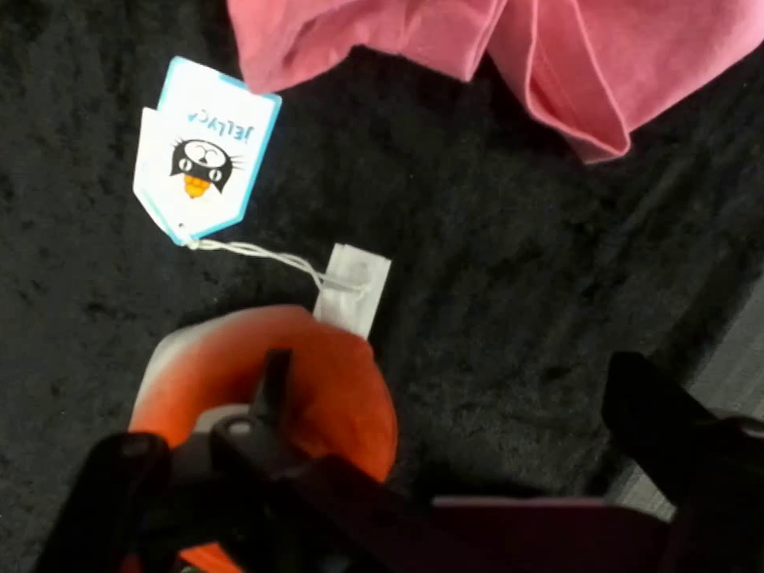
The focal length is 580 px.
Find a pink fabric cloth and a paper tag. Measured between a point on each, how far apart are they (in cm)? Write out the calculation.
Pink fabric cloth: pixel (603, 60), depth ≈ 17.4 cm
Paper tag: pixel (203, 138), depth ≈ 18.3 cm
Gap in the image plane ≈ 12.3 cm
Depth gap = 18.3 − 17.4 = 0.9 cm
Total distance = √(gap in the image plane² + depth gap²) = √(12.3² + 0.9²) = 12.3 cm
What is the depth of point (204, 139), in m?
0.183
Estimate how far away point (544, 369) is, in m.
0.233
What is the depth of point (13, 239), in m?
0.189
